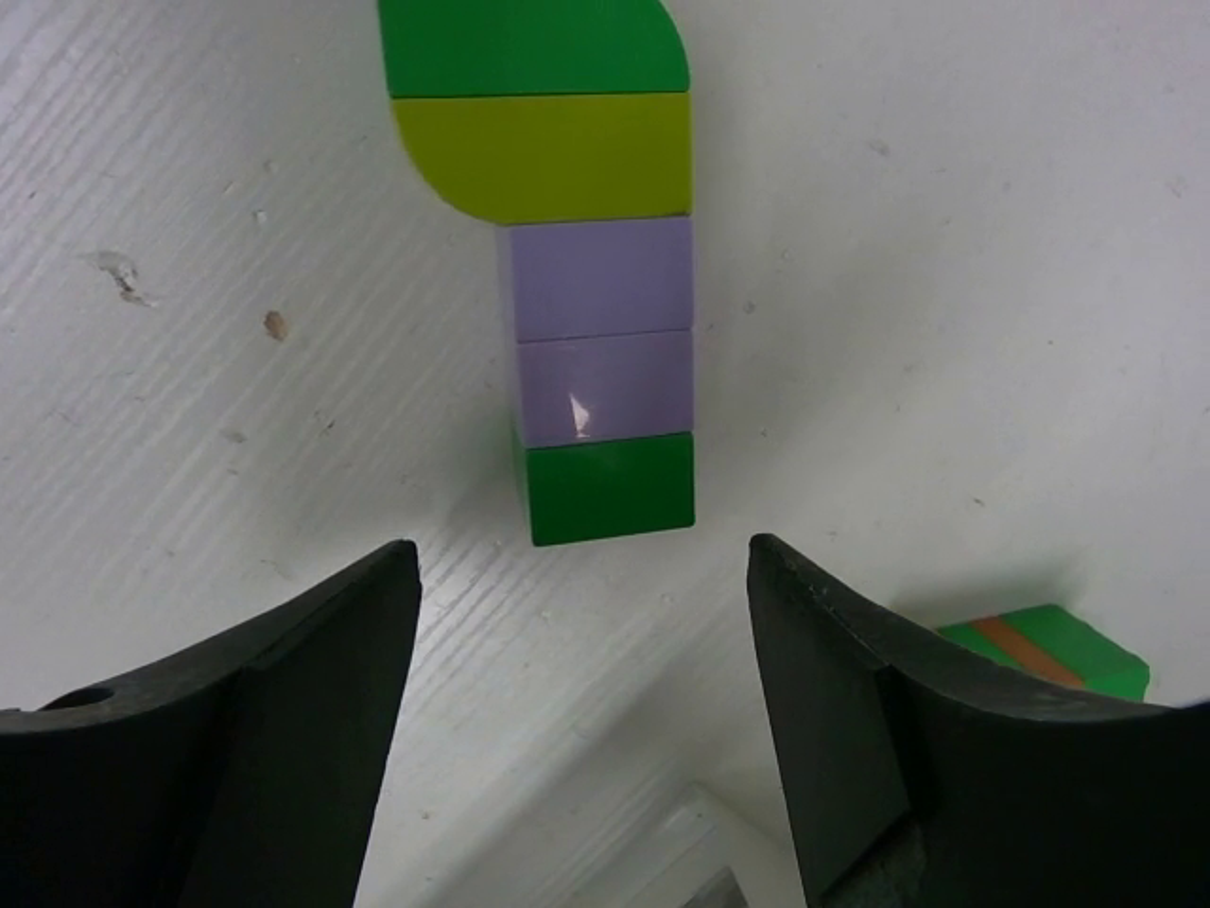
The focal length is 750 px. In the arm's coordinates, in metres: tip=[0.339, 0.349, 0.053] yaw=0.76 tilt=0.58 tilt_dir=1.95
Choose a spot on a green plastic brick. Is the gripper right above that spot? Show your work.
Green plastic brick: pixel (450, 48)
Spot straight below the gripper: (561, 509)
Gap right in the picture ≈ -0.019 m
Gap up in the picture ≈ 0.089 m
Picture right, in the arm's axes = (cos(yaw), sin(yaw)) = (cos(0.76), sin(0.76)) = (0.725, 0.689)
Picture up, in the arm's axes = (-sin(yaw), cos(yaw)) = (-0.689, 0.725)
Move = gap right * picture right + gap up * picture up = -0.019 * (0.725, 0.689) + 0.089 * (-0.689, 0.725) = (-0.075, 0.051) m
New position = tip + move = (0.339, 0.349) + (-0.075, 0.051) = (0.264, 0.400) m
Distance to move = sqrt((-0.075)^2 + 0.051^2) = 0.091 m
Lined up (within 0.02 m)? 0.091 >= 0.02, so no
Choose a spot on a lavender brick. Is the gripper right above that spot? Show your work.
Lavender brick: pixel (590, 279)
Spot straight below the gripper: (561, 509)
Gap right in the picture ≈ 0.002 m
Gap up in the picture ≈ 0.055 m
Picture right, in the arm's axes = (cos(yaw), sin(yaw)) = (cos(0.76), sin(0.76)) = (0.725, 0.689)
Picture up, in the arm's axes = (-sin(yaw), cos(yaw)) = (-0.689, 0.725)
Move = gap right * picture right + gap up * picture up = 0.002 * (0.725, 0.689) + 0.055 * (-0.689, 0.725) = (-0.036, 0.041) m
New position = tip + move = (0.339, 0.349) + (-0.036, 0.041) = (0.303, 0.390) m
Distance to move = sqrt((-0.036)^2 + 0.041^2) = 0.055 m
Lined up (within 0.02 m)? 0.055 >= 0.02, so no
